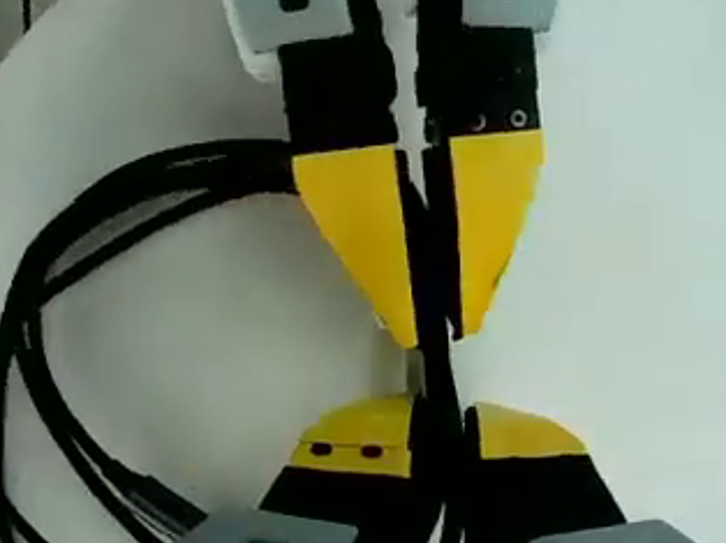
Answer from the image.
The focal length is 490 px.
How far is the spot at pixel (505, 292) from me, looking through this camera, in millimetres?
Approximately 150 millimetres.
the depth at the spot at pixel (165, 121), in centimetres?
Maybe 16.6 centimetres.
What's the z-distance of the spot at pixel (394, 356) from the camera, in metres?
0.139 metres or so.
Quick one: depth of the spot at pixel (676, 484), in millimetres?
It's about 124 millimetres away.
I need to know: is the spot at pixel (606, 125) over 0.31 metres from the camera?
no
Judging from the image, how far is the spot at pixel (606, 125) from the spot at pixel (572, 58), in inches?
I'd say 1.7 inches.
